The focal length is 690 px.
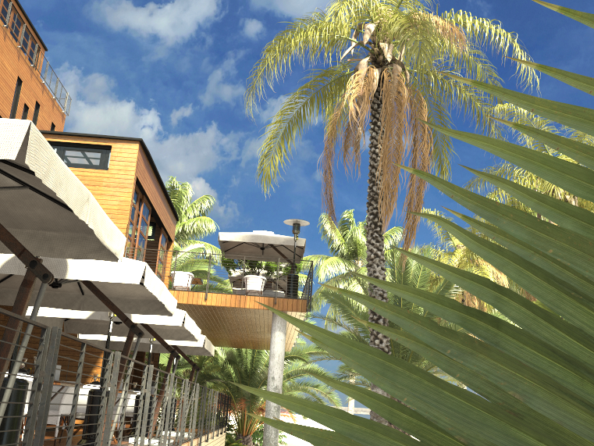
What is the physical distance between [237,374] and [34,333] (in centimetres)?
1496

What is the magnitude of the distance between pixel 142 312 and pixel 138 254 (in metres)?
11.0

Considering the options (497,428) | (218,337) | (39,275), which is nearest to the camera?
(497,428)

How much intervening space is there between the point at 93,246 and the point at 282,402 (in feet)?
17.4

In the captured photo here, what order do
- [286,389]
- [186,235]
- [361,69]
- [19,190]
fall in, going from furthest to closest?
[186,235] > [286,389] > [361,69] > [19,190]

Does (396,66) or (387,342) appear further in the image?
(396,66)

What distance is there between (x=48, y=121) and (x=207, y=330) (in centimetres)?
1759

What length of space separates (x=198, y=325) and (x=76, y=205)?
1764 centimetres

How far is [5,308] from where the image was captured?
1668 centimetres

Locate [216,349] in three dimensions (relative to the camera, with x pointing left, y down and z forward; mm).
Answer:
(3536, 5556, 30644)

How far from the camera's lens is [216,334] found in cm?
2387

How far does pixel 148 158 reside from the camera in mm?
19124

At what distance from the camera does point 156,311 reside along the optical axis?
8861mm

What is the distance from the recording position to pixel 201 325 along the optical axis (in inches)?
843

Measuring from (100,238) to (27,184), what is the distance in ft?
2.53

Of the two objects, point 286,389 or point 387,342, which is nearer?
point 387,342

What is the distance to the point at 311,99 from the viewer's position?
17.1 metres

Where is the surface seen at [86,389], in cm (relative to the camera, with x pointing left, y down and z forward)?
(292, 230, 967)

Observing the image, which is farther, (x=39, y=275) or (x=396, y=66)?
(x=396, y=66)

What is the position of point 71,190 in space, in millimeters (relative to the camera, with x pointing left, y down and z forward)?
(1324, -188, 4067)

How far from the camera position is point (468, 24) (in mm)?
14425

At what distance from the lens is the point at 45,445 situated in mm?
8843

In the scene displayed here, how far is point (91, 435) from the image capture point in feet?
28.6
